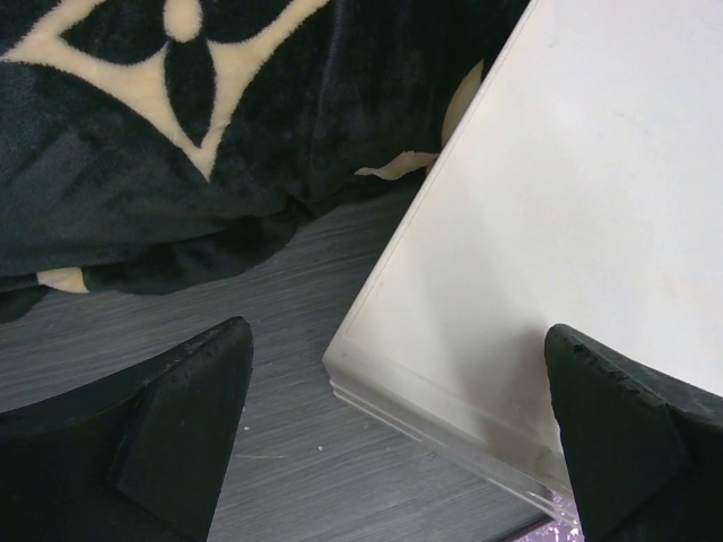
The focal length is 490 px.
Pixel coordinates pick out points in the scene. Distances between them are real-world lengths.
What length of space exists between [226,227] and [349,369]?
9.79 inches

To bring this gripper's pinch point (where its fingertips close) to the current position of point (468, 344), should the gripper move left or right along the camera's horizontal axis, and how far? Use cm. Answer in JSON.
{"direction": "right", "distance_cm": 2.2}

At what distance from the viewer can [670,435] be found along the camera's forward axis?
2.93 inches

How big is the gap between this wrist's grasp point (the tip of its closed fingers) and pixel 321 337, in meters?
0.241

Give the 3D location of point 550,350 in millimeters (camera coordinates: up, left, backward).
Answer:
(-23, -55, -136)

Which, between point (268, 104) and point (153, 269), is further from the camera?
point (153, 269)

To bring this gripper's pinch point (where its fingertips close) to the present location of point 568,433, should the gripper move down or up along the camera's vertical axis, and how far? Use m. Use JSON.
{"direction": "down", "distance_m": 0.023}

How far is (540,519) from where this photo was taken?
0.347 m

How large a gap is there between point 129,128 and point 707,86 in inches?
10.68

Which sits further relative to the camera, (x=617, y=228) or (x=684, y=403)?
(x=617, y=228)

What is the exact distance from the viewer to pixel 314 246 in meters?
0.405

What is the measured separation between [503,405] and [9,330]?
1.246ft

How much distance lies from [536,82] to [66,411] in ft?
0.570

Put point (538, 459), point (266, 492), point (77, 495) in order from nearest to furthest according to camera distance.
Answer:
point (77, 495) → point (538, 459) → point (266, 492)

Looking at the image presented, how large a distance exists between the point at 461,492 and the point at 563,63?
298mm

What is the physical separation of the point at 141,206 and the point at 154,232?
0.033 meters

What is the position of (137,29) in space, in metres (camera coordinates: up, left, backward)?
(0.114, 0.105, -0.239)

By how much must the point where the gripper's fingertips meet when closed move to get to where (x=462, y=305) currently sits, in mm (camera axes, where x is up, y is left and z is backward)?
(8, -21, -1)

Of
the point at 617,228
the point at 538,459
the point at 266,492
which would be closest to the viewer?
the point at 538,459

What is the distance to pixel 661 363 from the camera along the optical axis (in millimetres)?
147

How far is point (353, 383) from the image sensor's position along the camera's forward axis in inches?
5.94

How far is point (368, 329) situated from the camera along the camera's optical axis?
14.6 centimetres

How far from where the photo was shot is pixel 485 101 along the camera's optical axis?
6.80 inches

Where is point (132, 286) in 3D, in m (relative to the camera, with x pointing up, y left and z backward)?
(-0.011, 0.169, -0.376)

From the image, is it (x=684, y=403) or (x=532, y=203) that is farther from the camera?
(x=532, y=203)

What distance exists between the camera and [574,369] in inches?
4.61

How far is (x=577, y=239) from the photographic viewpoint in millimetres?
158
